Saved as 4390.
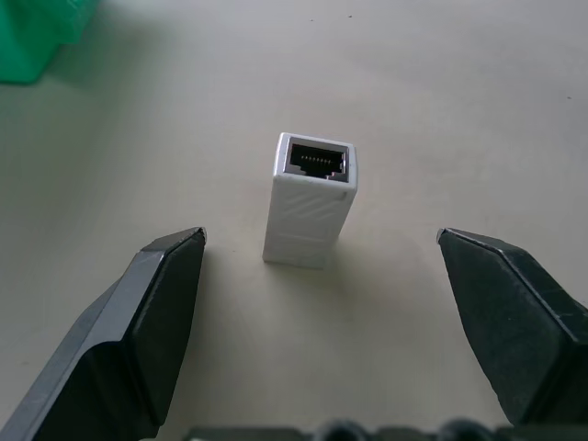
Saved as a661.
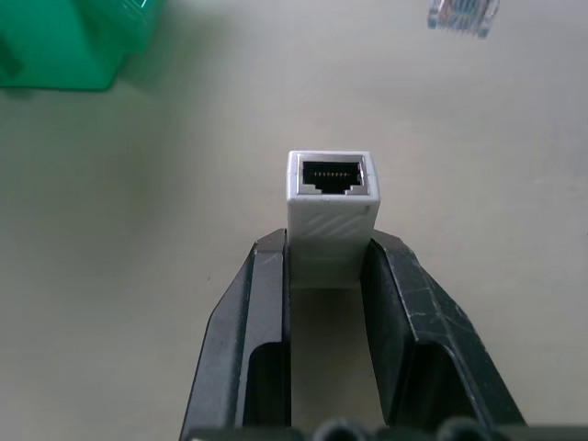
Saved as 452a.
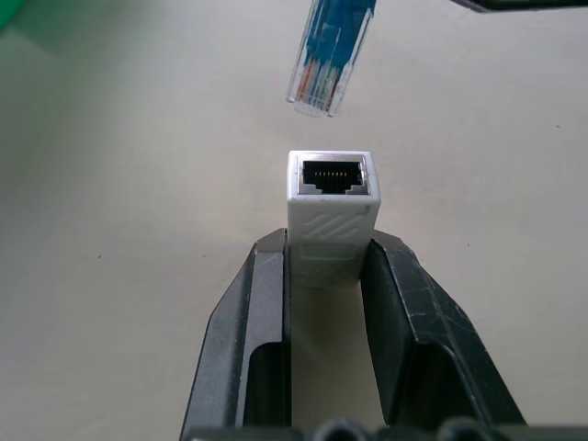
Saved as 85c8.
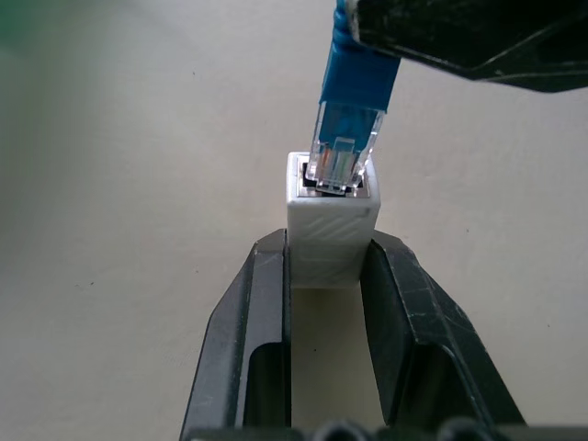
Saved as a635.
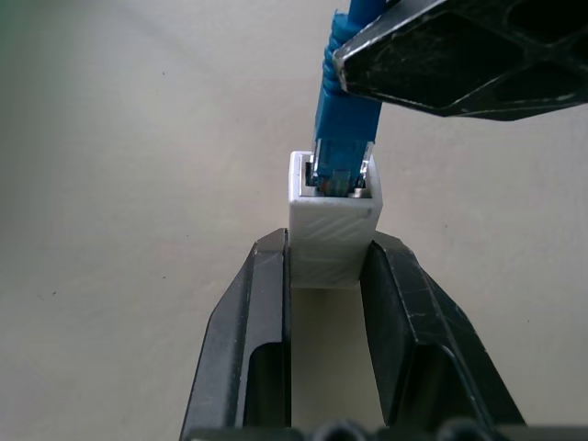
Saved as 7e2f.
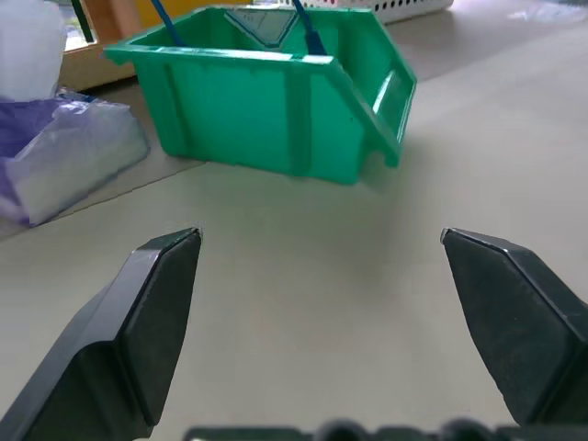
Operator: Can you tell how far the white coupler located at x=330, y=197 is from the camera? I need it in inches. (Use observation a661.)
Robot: The camera is 3.1 inches from the white coupler located at x=330, y=197.
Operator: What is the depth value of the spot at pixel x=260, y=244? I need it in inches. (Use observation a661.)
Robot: Around 3.3 inches.
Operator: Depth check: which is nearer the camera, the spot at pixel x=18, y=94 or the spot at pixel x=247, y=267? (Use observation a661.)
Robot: It looks like the spot at pixel x=247, y=267 is nearer.
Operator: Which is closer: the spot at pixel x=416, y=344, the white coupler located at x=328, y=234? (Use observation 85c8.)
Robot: The spot at pixel x=416, y=344.
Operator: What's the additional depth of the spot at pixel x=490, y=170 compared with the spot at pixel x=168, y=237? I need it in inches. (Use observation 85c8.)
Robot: Depth difference is 1.2 inches.
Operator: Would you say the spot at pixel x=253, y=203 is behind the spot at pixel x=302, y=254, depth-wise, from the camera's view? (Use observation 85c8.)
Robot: Yes.
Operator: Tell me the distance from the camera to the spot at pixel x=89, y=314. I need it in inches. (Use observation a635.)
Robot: Roughly 3.8 inches.
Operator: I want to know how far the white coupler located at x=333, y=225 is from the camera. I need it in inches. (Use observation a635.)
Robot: About 3.2 inches.
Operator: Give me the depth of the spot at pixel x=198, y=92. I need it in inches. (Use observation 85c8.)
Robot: 5.5 inches, roughly.
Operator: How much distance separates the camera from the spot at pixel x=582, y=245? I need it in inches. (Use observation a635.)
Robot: About 5.0 inches.
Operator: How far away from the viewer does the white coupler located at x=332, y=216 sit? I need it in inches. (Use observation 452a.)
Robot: Depth: 3.2 inches.
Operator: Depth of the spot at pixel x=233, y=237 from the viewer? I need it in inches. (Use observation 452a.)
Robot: 4.5 inches from the camera.
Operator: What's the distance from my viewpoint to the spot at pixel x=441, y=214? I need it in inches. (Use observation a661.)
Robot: 4.7 inches, roughly.
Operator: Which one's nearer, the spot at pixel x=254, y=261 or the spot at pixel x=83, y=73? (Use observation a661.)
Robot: The spot at pixel x=254, y=261, it seems.
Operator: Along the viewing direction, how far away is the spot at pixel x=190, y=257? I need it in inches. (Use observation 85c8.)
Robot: Its depth is about 4.2 inches.
